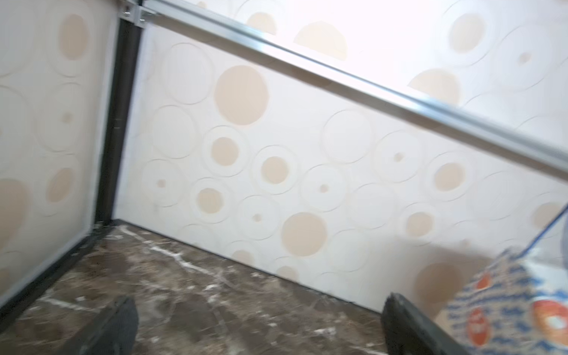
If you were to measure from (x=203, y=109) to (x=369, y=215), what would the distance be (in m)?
0.41

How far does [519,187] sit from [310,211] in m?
0.42

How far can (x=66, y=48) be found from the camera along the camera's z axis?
30.8 centimetres

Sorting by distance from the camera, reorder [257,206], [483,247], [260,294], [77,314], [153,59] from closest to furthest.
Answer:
[77,314] → [153,59] → [260,294] → [257,206] → [483,247]

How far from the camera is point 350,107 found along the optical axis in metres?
0.49

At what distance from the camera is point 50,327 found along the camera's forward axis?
30.0 centimetres

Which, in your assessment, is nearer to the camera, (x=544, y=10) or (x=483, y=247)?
(x=544, y=10)

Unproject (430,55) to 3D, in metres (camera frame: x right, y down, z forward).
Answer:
(0.256, -0.203, 0.465)

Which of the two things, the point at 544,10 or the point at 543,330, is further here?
the point at 544,10

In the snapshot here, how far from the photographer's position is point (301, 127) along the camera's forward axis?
50.2cm

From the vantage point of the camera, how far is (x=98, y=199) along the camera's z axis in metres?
0.49

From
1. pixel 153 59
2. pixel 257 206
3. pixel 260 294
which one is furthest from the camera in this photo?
pixel 257 206

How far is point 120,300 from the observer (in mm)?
84

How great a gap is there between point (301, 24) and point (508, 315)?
50.7 centimetres

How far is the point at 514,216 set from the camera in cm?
58.6

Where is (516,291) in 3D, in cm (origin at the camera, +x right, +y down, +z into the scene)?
(30.8, 14.1, 37.7)

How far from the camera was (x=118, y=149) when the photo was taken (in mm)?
477

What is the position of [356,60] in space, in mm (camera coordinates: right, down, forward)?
(129, -198, 461)

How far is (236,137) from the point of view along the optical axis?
502 mm

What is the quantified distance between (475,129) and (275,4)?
1.349ft

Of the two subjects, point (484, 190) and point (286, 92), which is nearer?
point (286, 92)

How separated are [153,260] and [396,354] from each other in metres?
0.47

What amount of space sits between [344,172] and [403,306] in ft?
1.50
